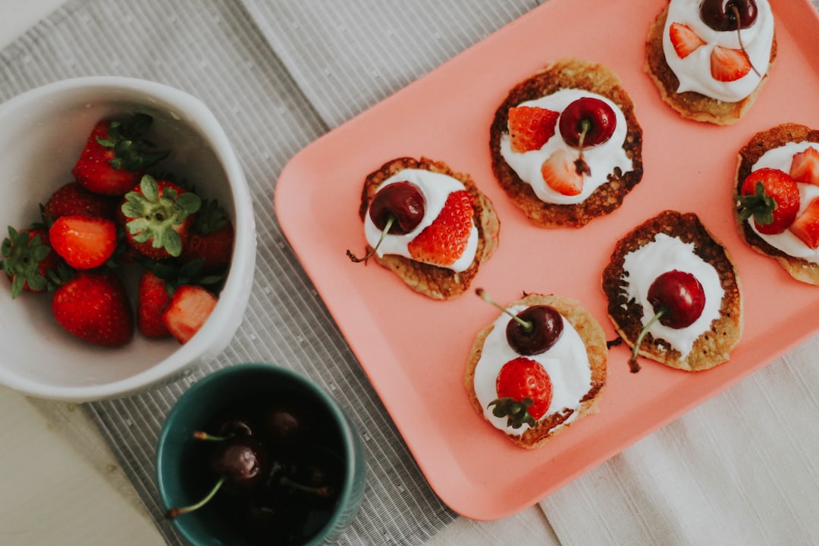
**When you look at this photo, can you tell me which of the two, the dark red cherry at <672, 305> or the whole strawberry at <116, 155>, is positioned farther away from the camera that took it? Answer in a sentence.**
The dark red cherry is the more distant one.

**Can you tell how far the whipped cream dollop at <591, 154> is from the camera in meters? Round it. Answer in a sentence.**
The depth is 0.43 meters.

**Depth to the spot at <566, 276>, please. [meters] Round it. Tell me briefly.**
0.44 meters, roughly.

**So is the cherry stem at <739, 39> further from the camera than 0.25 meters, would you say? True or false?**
true

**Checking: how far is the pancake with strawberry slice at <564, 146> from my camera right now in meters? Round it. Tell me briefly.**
0.43 meters from the camera.

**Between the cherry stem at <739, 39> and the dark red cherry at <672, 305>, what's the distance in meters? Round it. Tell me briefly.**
0.12 meters

